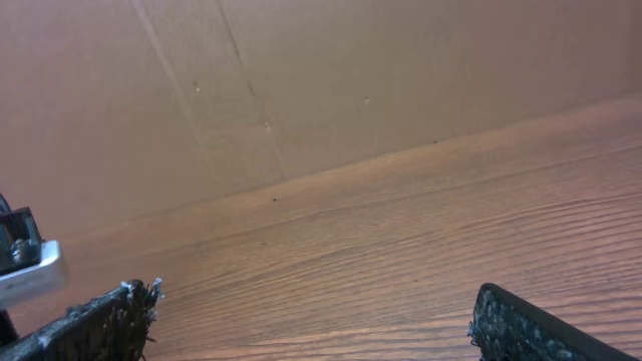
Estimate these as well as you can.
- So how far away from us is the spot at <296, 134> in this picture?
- Looks like 627 mm.
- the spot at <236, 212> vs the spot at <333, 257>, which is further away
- The spot at <236, 212> is farther.
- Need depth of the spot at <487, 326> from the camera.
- It's about 88 mm away.
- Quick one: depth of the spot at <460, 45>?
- The spot at <460, 45> sits about 534 mm away.
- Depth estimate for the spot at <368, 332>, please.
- I'd estimate 295 mm.
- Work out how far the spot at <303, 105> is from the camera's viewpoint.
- Its depth is about 602 mm.
